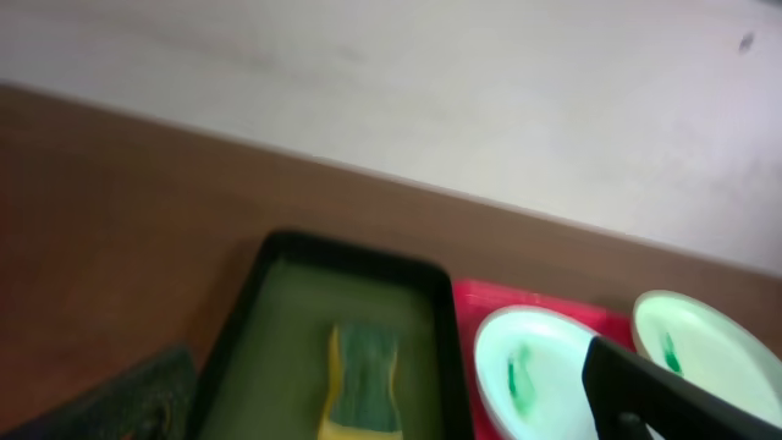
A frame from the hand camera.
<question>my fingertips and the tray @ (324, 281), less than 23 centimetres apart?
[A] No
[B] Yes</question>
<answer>A</answer>
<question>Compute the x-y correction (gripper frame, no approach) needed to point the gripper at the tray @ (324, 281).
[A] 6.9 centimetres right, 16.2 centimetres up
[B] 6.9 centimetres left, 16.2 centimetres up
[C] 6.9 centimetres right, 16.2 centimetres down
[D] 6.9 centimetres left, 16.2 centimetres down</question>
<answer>D</answer>
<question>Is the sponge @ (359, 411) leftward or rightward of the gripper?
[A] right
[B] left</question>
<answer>B</answer>
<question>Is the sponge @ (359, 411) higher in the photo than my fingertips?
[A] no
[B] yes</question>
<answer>A</answer>
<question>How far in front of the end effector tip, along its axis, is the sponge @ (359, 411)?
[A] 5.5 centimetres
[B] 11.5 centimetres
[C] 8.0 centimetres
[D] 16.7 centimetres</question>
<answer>B</answer>
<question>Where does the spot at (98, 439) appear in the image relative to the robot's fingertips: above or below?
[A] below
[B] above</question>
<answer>A</answer>
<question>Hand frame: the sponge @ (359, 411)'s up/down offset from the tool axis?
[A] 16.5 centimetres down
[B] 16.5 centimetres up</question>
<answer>A</answer>
